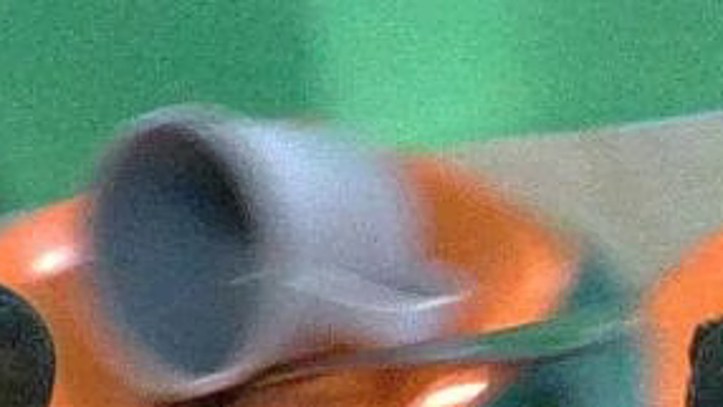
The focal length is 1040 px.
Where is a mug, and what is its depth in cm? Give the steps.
Position in the image: (256, 243)
Edge pixels: (233, 115), (294, 355)
Size in pixels = √((294 − 233)² + (355 − 115)²) = 248 px
Real size ≈ 6.7 cm
Depth = focal length × real size / size in pixels = 1040 × 6.7 / 248 = 28.1 cm
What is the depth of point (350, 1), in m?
0.452
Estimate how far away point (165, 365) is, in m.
0.302
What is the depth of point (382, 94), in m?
0.476
